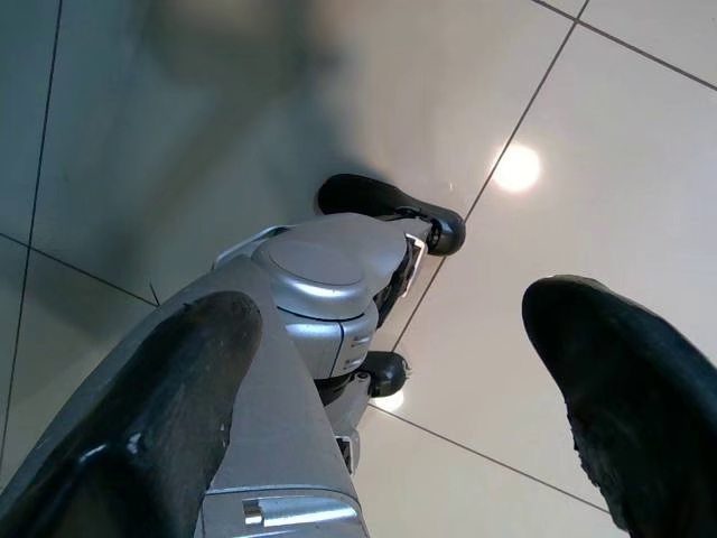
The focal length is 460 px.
[request] How much distance separates the camera from the spot at x=566, y=244? Reply in plain English.
[reply] In camera coordinates, the spot at x=566, y=244 has a depth of 57cm.
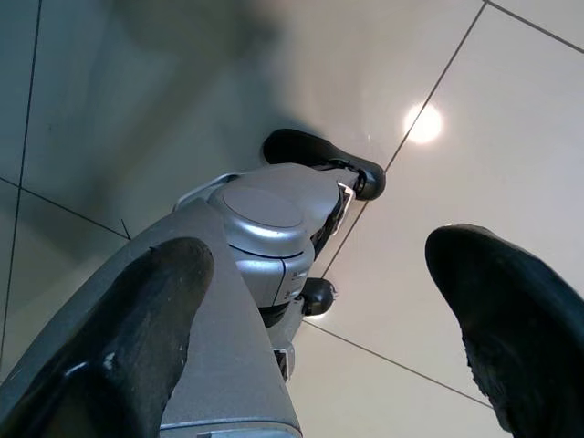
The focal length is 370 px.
[request] How much distance separates the camera from the spot at x=358, y=268? Reply in plain English.
[reply] In camera coordinates, the spot at x=358, y=268 has a depth of 63cm.
